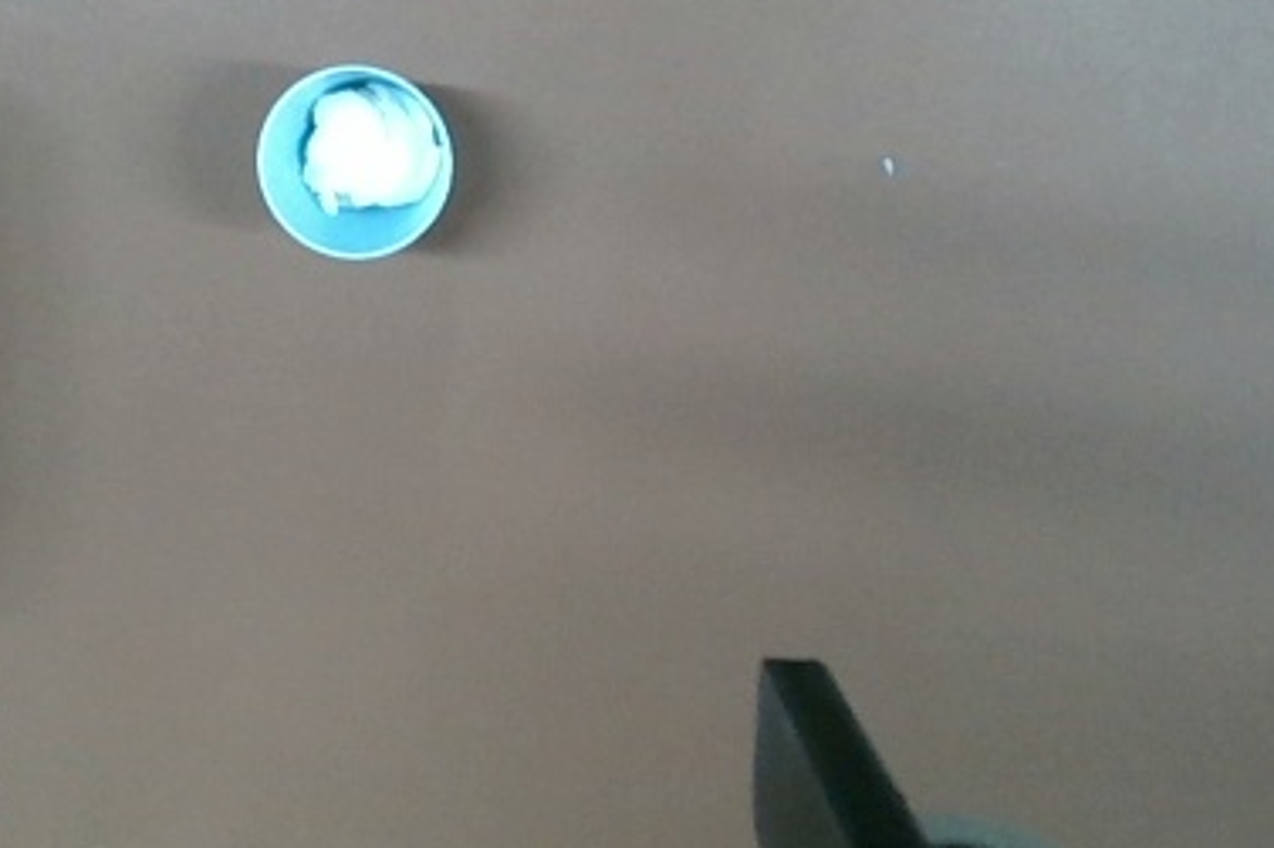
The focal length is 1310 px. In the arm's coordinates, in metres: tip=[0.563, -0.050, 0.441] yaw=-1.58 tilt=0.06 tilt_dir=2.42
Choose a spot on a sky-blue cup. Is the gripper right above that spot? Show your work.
Sky-blue cup: pixel (359, 234)
Where the gripper would land: (471, 241)
Error right in the picture ≈ -0.046 m
Error up in the picture ≈ 0.010 m
Picture right, in the arm's axes = (cos(yaw), sin(yaw)) = (cos(-1.58), sin(-1.58)) = (-0.009, -1.000)
Picture up, in the arm's axes = (-sin(yaw), cos(yaw)) = (1.000, -0.009)
Move = error right × picture right + error up × picture up = -0.046 × (-0.009, -1.000) + 0.010 × (1.000, -0.009) = (0.010, 0.046) m
Goal = tip + move = (0.563, -0.050) + (0.010, 0.046) = (0.573, -0.004) m
Length of the move = √(0.010² + 0.046²) = 0.047 m
Lined up (within 0.02 m)? 0.047 ≥ 0.02, so no
